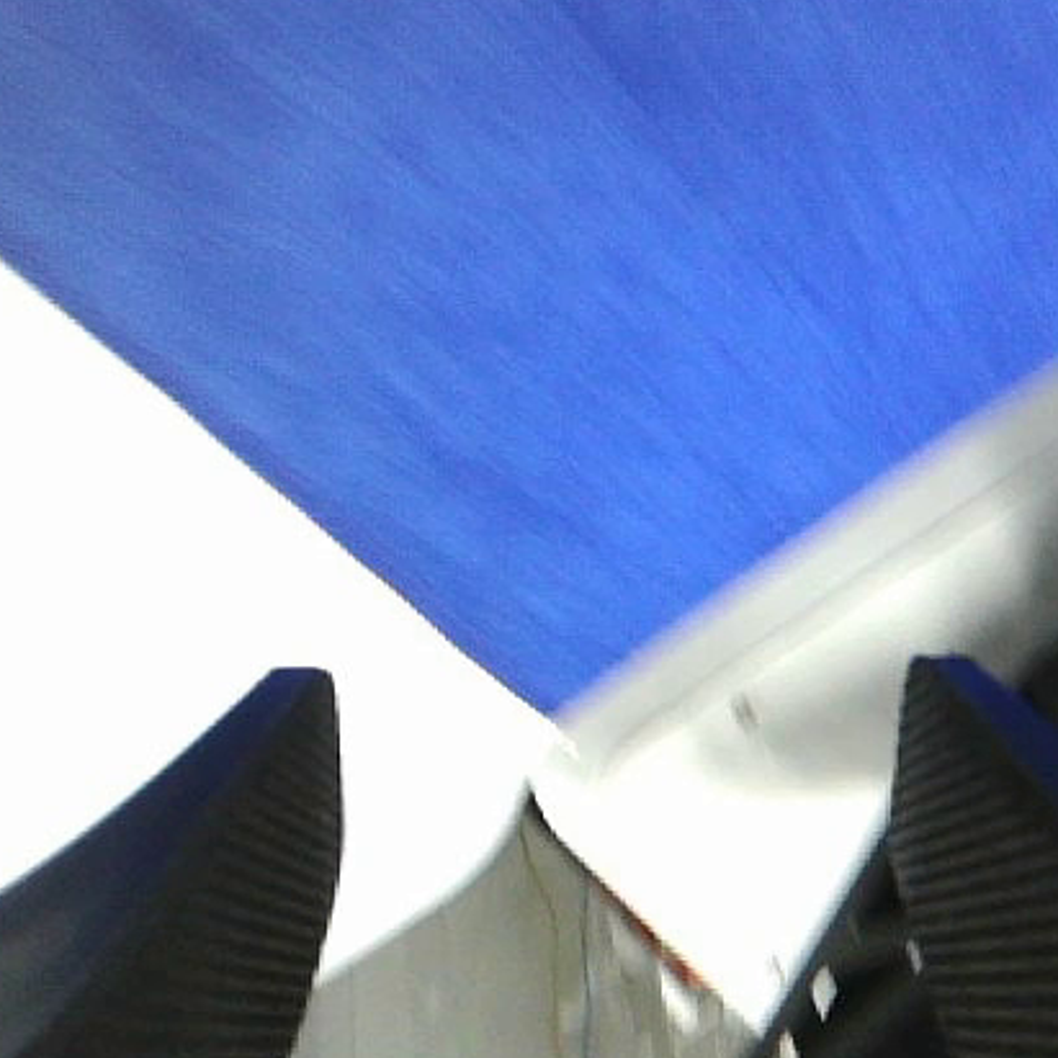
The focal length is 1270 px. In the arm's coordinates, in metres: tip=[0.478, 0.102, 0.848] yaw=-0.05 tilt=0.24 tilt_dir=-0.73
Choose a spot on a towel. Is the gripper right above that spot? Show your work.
Towel: at (570, 220)
Where the gripper would land: (485, 278)
Gap right in the image ~ 0.015 m
Gap up in the image ~ 0.011 m
Image right, in the arm's axes = (cos(yaw), sin(yaw)) = (cos(-0.05), sin(-0.05)) = (0.999, -0.050)
Image up, in the arm's axes = (-sin(yaw), cos(yaw)) = (0.050, 0.999)
Move = gap right * image right + gap up * image up = 0.015 * (0.999, -0.050) + 0.011 * (0.050, 0.999) = (0.016, 0.010) m
Target = tip + move = (0.478, 0.102) + (0.016, 0.010) = (0.494, 0.112) m
Length of the move = sqrt(0.016**2 + 0.010**2) = 0.019 m
Lined up (within 0.02 m)? 0.019 < 0.02, so yes
